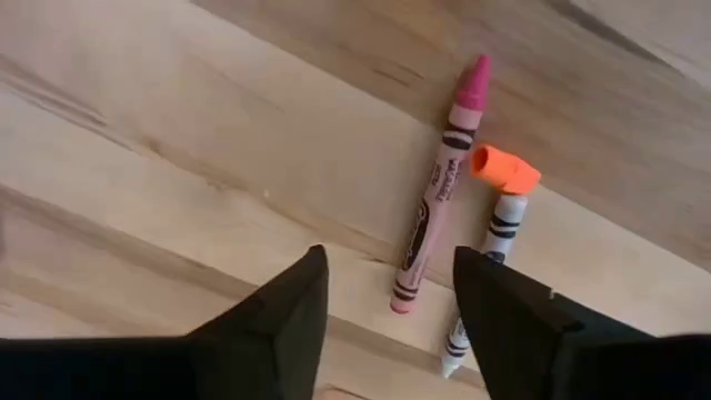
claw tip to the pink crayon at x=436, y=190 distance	2.5 cm
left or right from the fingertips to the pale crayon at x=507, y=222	right
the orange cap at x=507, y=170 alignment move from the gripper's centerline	right: 3.1 cm, up: 2.7 cm
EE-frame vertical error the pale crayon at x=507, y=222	up: 0.9 cm
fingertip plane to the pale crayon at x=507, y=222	0.8 cm
